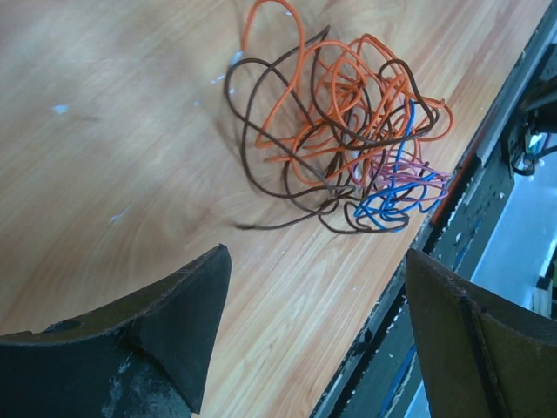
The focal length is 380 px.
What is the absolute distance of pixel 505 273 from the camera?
21.16 inches

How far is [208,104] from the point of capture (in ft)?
0.52

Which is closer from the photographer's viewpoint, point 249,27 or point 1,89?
point 1,89

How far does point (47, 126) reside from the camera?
4.89 inches

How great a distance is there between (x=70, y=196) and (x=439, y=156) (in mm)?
282

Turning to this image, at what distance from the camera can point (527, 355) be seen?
0.06 meters

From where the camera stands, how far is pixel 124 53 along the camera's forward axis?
0.13 meters

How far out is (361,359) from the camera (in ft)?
0.97

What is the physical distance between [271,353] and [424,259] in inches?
5.01

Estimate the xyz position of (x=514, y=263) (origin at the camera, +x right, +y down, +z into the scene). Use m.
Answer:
(0.381, 0.088, 0.567)

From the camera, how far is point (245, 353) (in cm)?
20.4

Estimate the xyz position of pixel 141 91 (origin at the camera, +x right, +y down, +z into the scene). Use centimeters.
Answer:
(-4.8, -4.2, 14.0)

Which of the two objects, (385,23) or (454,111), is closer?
(385,23)

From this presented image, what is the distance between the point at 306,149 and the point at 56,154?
0.12 metres

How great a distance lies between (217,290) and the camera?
0.13 metres

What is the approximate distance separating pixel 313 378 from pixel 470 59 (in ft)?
0.97

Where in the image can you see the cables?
(336,131)

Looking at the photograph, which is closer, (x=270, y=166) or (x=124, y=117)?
(x=124, y=117)
